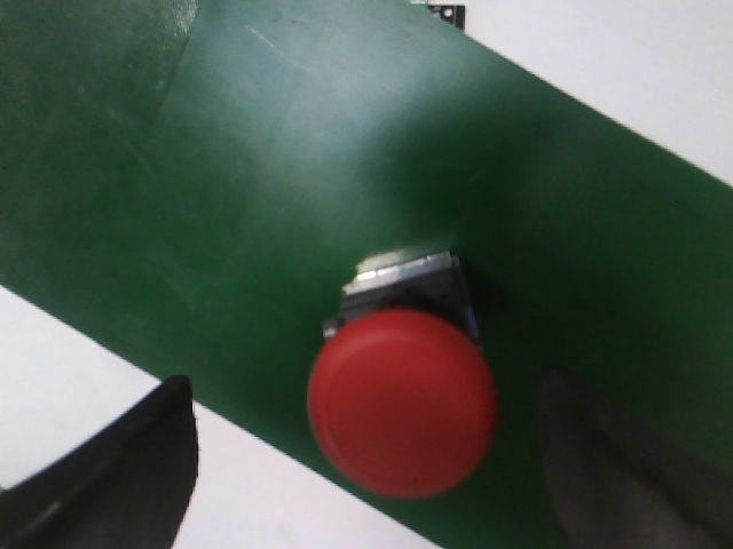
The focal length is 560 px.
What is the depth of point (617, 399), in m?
0.18
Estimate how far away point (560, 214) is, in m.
0.17
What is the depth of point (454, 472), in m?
0.12
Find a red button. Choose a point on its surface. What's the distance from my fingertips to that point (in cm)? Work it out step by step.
Where the fingertips would meet: pixel (377, 415), depth ≈ 11.7 cm
Red button: pixel (403, 391), depth ≈ 11.7 cm
Ahead = object depth - fingertip depth = 11.7 - 11.7 = 0.0 cm
Right of the fingertips ≈ 0.5 cm
Down from the fingertips ≈ -0.5 cm
Total distance = √(ahead² + right² + down²) = √(0.0² + 0.5² + (-0.5)²) = 0.7 cm
